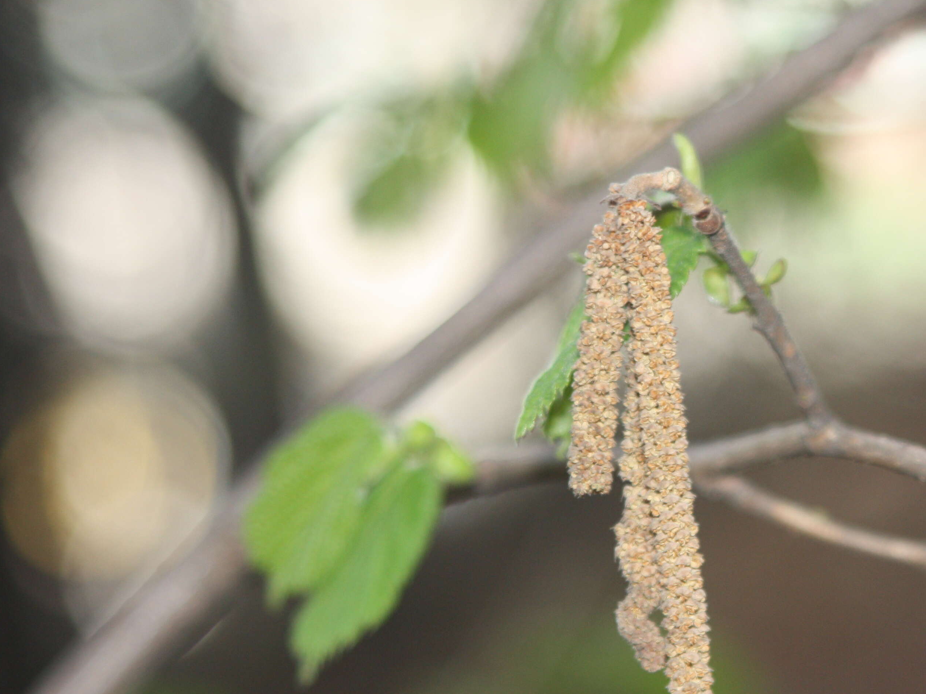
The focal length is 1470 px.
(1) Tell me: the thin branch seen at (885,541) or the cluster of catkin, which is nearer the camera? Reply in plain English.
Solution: In the comparison between the thin branch seen at (885,541) and the cluster of catkin, the closer to the camera is the cluster of catkin.
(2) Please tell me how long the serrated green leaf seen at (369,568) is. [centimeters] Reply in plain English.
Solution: The object referred to as the serrated green leaf seen at (369,568) is roughly 3.3 centimeters long.
